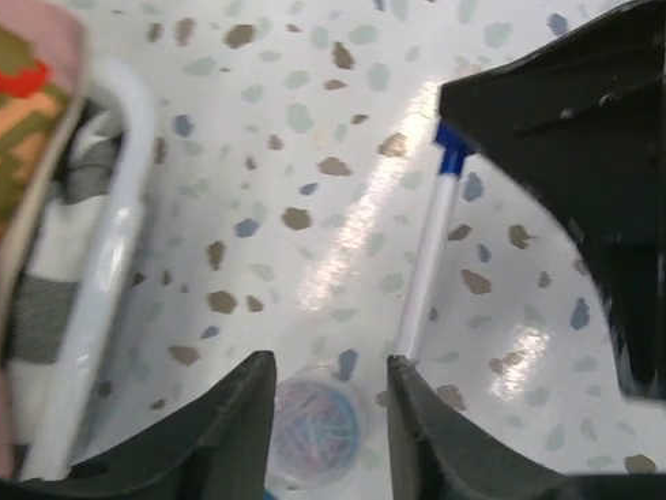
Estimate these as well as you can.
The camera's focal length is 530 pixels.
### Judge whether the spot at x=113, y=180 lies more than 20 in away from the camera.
no

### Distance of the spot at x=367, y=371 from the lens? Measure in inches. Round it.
The spot at x=367, y=371 sits about 13 in away.

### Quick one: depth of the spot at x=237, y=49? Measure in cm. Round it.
It's roughly 36 cm from the lens.

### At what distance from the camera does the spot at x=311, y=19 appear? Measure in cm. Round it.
It's roughly 36 cm from the lens.

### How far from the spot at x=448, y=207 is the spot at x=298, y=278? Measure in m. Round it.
Approximately 0.17 m.

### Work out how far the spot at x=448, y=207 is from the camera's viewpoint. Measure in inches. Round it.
Looks like 7 in.

